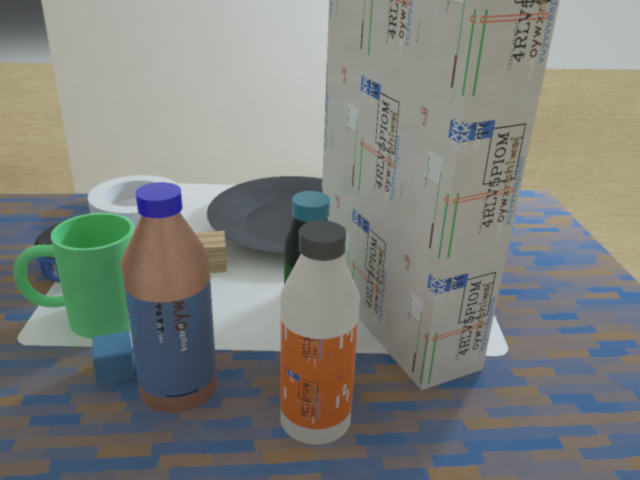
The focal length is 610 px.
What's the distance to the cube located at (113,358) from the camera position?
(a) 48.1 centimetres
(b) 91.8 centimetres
(a) 48.1 centimetres
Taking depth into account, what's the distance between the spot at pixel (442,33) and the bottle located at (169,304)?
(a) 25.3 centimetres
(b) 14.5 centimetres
(a) 25.3 centimetres
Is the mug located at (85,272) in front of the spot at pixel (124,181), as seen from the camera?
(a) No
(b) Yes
(b) Yes
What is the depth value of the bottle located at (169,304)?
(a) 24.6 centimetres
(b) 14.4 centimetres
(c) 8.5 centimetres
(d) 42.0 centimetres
(d) 42.0 centimetres
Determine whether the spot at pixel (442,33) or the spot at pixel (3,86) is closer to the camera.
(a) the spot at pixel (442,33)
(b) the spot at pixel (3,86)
(a) the spot at pixel (442,33)
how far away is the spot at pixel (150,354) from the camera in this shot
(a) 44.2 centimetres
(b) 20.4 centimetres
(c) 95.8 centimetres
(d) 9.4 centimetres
(a) 44.2 centimetres
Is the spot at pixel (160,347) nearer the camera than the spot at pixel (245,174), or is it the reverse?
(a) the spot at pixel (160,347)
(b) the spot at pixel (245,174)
(a) the spot at pixel (160,347)
